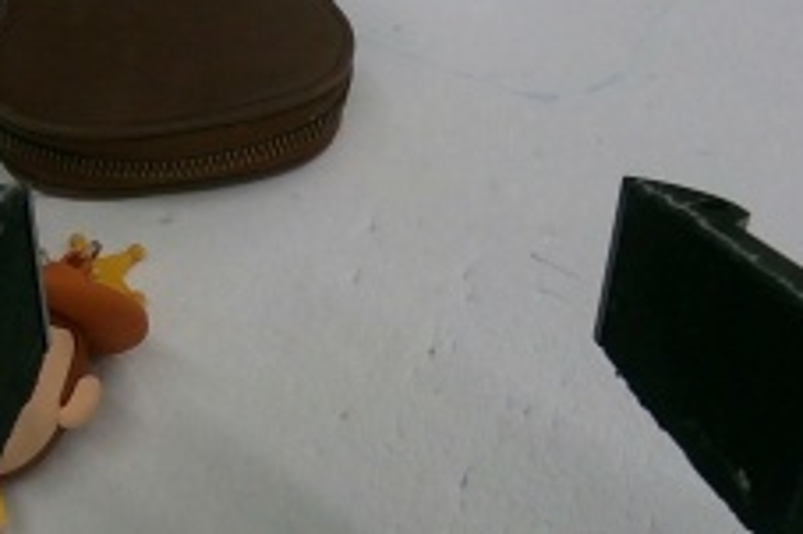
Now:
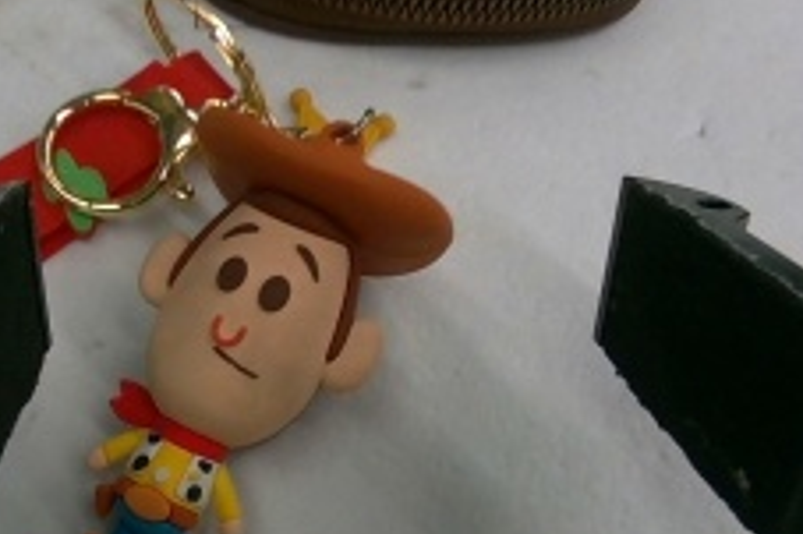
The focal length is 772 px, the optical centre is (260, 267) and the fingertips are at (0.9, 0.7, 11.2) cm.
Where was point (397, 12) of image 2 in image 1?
[147, 173]
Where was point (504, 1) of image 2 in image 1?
[217, 156]
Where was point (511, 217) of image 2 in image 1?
[224, 304]
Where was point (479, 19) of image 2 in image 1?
[205, 170]
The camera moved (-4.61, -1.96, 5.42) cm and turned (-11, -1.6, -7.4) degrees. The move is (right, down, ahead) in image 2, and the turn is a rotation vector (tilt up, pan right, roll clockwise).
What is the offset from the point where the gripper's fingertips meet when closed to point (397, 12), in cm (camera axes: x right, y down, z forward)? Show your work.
Match in image 1: (147, 173)
Lens distortion: small
Without the rotation = (147, 173) rotated by (11, 1.6, 7.4) degrees = (188, 5)
Parallax in x = 188 - 397 = -209 px
Pixels from centre = 188 - 260 = -72 px
Depth = (focal length · move right - pixels from centre · move ahead) / parallax = (772 · (-4.61) - (-72) · 5.42) / (-209) = (-3558.92 - (-390.24)) / (-209) = -3168.68 / (-209) = 15.2 cm
Right of the camera = (x - centre x) · depth / focal length = (397 - 260) · 15.2 / 772 = 2.7 cm
Down from the camera = (y - centre y) · depth / focal length = (12 - 267) · 15.2 / 772 = -5.0 cm
From the fingertips = (right, down, depth) - fingertips = (2.7, -5.0, 15.2) - (0.9, 0.7, 11.2) = (1.8, -5.7, 4.0) cm
Is that point where the fingertips would close? no
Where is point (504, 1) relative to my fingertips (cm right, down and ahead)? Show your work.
Match in image 1: (217, 156)
Lens distortion: small
Without the rotation = (217, 156) rotated by (11, 1.6, 7.4) degrees = (262, -5)
Parallax in x = 262 - 504 = -242 px
Pixels from centre = 262 - 260 = 2 px
Depth = (focal length · move right - pixels from centre · move ahead) / parallax = (772 · (-4.61) - 2 · 5.42) / (-242) = (-3558.92 - 10.84) / (-242) = -3569.76 / (-242) = 14.8 cm
Right of the camera = (x - centre x) · depth / focal length = (504 - 260) · 14.8 / 772 = 4.7 cm
Down from the camera = (y - centre y) · depth / focal length = (1 - 267) · 14.8 / 772 = -5.1 cm
From the fingertips = (right, down, depth) - fingertips = (4.7, -5.1, 14.8) - (0.9, 0.7, 11.2) = (3.8, -5.8, 3.6) cm
Is that point where the fingertips would close? no
